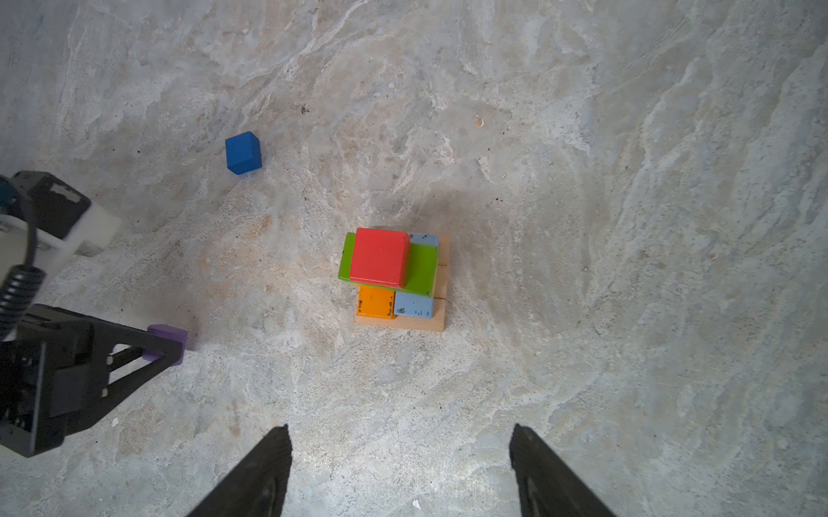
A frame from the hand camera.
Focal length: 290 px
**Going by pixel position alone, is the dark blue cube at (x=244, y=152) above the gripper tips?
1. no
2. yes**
2

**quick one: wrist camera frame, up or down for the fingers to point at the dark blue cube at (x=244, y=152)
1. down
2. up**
2

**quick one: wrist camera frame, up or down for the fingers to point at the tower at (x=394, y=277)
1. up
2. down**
1

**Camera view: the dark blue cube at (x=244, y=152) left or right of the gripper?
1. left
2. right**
1

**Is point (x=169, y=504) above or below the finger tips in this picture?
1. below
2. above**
1

